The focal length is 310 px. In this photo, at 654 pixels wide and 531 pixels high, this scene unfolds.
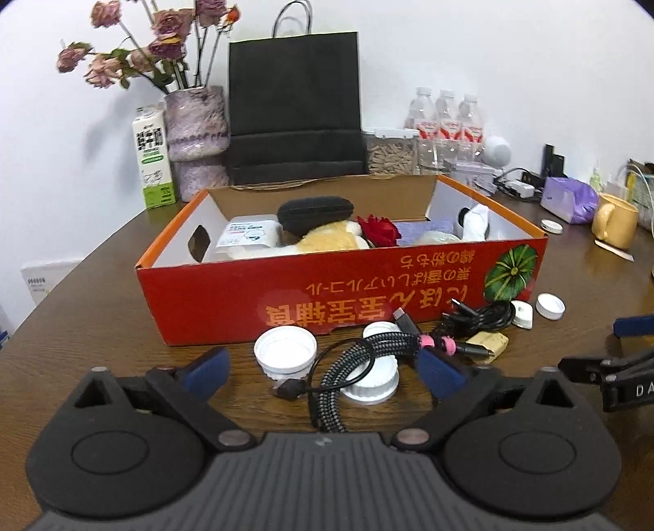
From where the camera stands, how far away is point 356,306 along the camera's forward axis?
0.218 metres

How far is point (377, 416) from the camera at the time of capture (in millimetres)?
167

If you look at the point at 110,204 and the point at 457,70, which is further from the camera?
the point at 110,204

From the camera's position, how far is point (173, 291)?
0.193 meters

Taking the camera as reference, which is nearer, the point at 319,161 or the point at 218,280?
the point at 218,280

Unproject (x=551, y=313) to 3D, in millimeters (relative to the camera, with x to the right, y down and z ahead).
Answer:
(210, 37, 225)

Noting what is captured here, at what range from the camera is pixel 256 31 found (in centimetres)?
51.7

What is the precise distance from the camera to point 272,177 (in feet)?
1.909

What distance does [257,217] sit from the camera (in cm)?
34.1

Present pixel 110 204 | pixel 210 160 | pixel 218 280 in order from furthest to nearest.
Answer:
1. pixel 110 204
2. pixel 210 160
3. pixel 218 280

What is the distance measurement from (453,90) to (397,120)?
174 mm

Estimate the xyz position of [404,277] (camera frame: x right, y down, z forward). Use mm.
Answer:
(56, 3, 210)

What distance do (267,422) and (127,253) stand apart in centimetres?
37.2

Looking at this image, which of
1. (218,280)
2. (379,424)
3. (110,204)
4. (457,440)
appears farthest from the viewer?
(110,204)

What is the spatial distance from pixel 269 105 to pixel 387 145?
0.804ft

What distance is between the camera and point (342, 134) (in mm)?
548

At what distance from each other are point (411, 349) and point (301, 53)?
561mm

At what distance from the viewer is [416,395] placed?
0.179 metres

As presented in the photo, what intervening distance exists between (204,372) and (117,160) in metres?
0.801

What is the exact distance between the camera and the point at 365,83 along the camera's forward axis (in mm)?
596

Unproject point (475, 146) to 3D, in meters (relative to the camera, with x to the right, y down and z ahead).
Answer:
(0.358, -0.302, 0.619)

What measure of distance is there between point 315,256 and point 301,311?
0.145 ft

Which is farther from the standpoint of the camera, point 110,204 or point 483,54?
point 110,204
